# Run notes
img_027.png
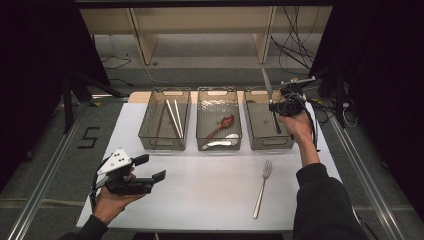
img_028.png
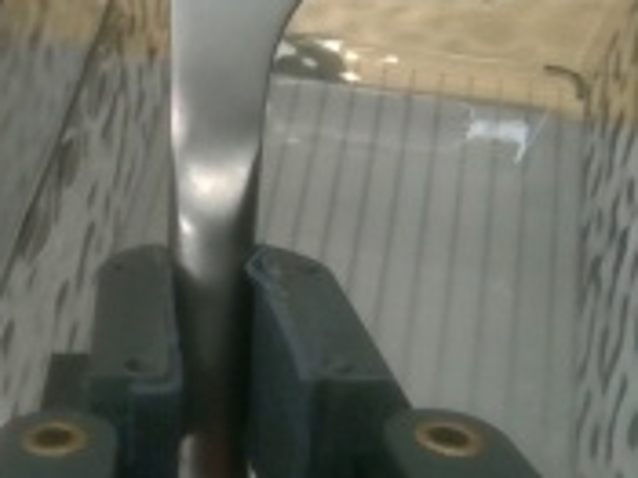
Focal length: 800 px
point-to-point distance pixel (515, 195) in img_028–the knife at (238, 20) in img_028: 21 centimetres
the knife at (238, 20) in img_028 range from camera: 9 centimetres
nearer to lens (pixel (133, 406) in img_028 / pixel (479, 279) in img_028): pixel (133, 406) in img_028
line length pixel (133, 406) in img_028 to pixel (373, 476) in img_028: 2 centimetres
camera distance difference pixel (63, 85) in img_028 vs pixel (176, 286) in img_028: 20 centimetres
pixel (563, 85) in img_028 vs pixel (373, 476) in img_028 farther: pixel (563, 85) in img_028
